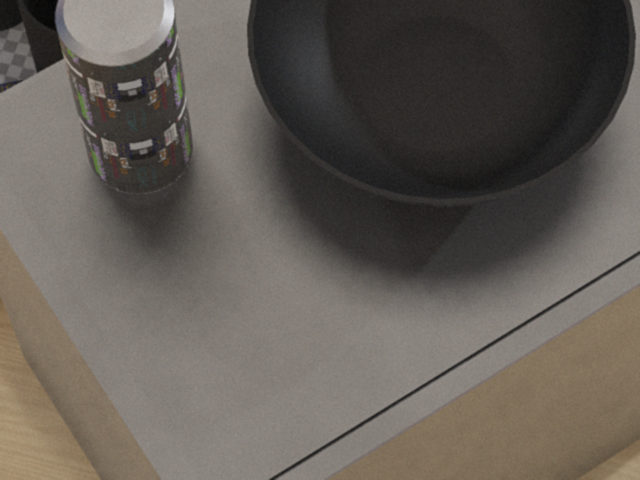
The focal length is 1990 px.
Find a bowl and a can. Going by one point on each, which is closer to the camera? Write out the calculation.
Bowl: at (442, 89), depth ≈ 101.3 cm
Can: at (128, 90), depth ≈ 89.6 cm
Comparison: 89.6 < 101.3
Closer: can
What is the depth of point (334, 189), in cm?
99.3
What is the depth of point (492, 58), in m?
1.020
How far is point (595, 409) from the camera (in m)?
1.121
